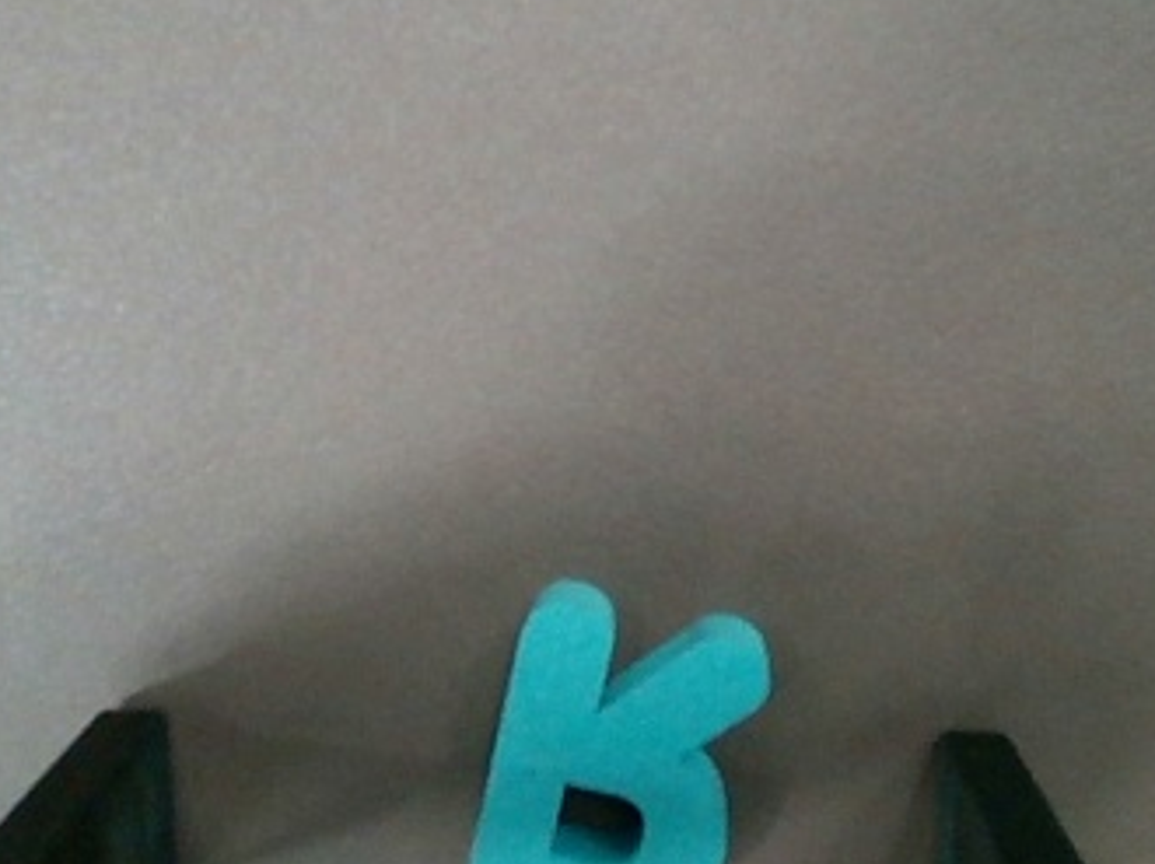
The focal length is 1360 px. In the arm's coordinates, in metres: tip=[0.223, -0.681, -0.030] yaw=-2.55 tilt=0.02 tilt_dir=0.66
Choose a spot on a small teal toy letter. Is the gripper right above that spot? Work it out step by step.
Small teal toy letter: at (600, 841)
Going straight down, the gripper lands at: (552, 793)
Error right in the picture ~ 0.007 m
Error up in the picture ~ 0.007 m, ignoring height (the point only appears below the landing spot because of the viewpoint)
Picture right, in the arm's axes = (cos(yaw), sin(yaw)) = (cos(-2.55), sin(-2.55)) = (-0.830, -0.558)
Picture up, in the arm's axes = (-sin(yaw), cos(yaw)) = (0.558, -0.830)
Move = error right * picture right + error up * picture up = 0.007 * (-0.830, -0.558) + 0.007 * (0.558, -0.830) = (-0.002, -0.010) m
New position = tip + move = (0.223, -0.681) + (-0.002, -0.010) = (0.221, -0.691) m
Length of the move = sqrt((-0.002)**2 + (-0.010)**2) = 0.010 m
Lined up (within 0.02 m)? 0.010 < 0.02, so yes
